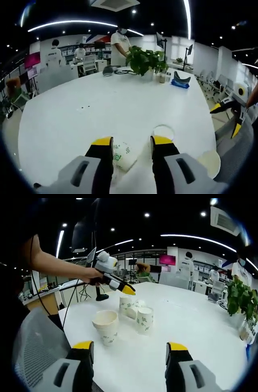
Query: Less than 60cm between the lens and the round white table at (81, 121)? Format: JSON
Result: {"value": true}
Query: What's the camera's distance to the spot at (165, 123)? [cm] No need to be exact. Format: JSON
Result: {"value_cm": 31}
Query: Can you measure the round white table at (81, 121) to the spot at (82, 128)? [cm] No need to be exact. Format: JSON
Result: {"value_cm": 4}
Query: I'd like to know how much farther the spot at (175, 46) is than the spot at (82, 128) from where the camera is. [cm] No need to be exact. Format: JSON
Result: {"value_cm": 399}
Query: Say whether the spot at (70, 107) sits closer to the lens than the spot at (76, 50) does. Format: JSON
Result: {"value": true}
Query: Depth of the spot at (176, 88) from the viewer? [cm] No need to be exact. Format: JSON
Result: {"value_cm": 63}
